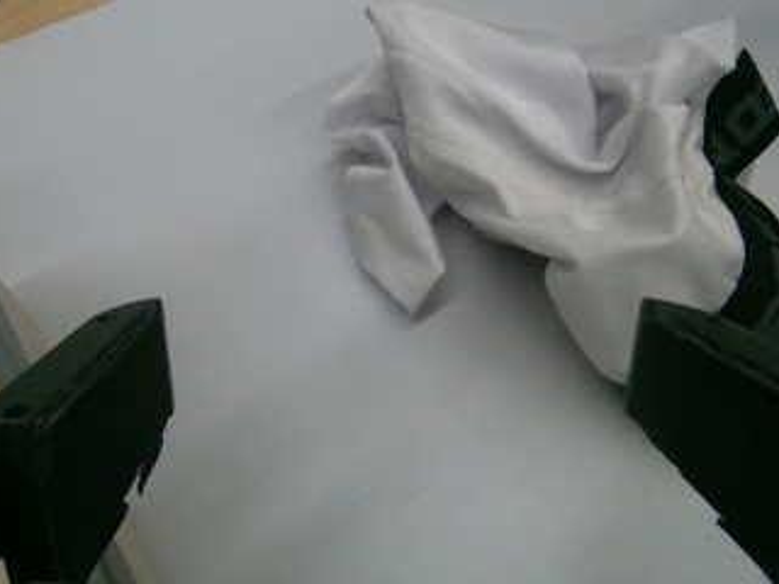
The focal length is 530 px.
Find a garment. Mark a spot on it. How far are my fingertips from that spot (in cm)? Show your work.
Where the fingertips would meet: pixel (386, 327), depth ≈ 11.4 cm
Garment: pixel (556, 159), depth ≈ 18.6 cm
Ahead = object depth − fingertip depth = 18.6 − 11.4 = 7.2 cm
Right of the fingertips ≈ 6.6 cm
Down from the fingertips ≈ -5.5 cm
Total distance = √(ahead² + right² + down²) = √(7.2² + 6.6² + (-5.5)²) = 11.2 cm
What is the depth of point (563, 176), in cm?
18.8
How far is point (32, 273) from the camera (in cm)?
23.8
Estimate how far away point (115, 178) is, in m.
0.270
